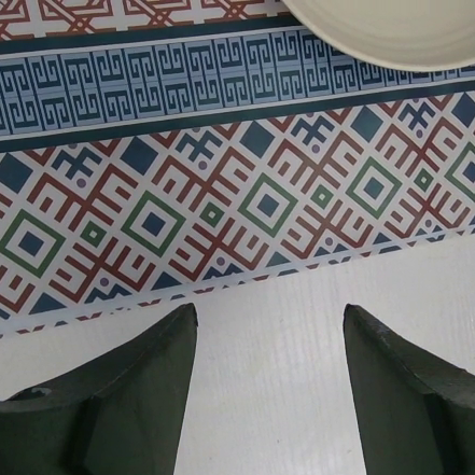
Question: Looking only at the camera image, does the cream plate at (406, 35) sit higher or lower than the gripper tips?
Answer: higher

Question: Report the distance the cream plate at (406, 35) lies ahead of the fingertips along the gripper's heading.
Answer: 15.1 centimeters

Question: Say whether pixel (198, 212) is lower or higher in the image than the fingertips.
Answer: higher

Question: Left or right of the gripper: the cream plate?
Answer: right

